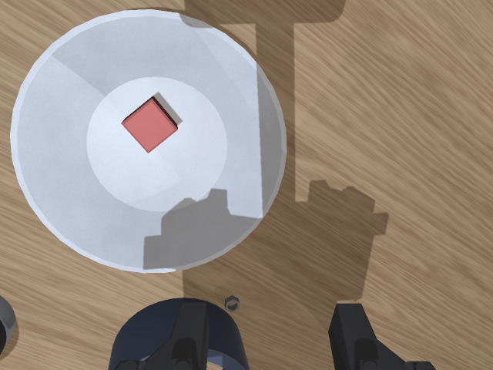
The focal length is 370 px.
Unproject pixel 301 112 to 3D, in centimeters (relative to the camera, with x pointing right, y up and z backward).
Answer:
(3.5, 4.5, -23.5)

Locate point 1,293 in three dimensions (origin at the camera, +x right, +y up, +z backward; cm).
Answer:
(-15.2, -6.8, -23.3)

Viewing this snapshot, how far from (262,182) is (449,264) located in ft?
0.59

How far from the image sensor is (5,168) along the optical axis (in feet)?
0.69

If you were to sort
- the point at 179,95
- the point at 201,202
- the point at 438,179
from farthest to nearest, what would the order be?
the point at 438,179 > the point at 201,202 > the point at 179,95

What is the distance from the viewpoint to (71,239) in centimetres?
20.8

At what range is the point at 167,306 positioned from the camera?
250 mm

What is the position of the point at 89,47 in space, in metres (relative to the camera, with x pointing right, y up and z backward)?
(-0.077, 0.067, -0.185)

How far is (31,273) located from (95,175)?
0.08 metres

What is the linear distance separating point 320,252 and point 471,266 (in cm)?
13.4

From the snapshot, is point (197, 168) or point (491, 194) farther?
point (491, 194)

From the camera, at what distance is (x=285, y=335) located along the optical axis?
0.940 feet

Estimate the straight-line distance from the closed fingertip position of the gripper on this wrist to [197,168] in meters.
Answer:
0.12

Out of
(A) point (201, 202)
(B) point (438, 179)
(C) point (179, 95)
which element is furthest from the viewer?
(B) point (438, 179)

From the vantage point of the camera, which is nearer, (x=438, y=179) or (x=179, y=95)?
(x=179, y=95)

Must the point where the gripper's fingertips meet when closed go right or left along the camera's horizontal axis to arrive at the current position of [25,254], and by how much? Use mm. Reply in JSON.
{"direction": "left", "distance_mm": 143}

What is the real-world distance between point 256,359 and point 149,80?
8.55 inches

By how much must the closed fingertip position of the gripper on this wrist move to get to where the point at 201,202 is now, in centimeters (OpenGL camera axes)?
(-3.7, 3.6, -10.2)

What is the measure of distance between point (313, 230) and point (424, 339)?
0.505ft

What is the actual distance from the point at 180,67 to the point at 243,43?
0.04 m

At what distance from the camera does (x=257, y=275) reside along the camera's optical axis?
0.870 feet

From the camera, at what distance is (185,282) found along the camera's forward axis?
0.838ft

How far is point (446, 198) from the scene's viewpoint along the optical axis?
0.908ft

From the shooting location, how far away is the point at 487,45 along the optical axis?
0.25 metres

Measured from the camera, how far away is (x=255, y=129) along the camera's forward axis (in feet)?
0.71

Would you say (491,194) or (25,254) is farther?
(491,194)
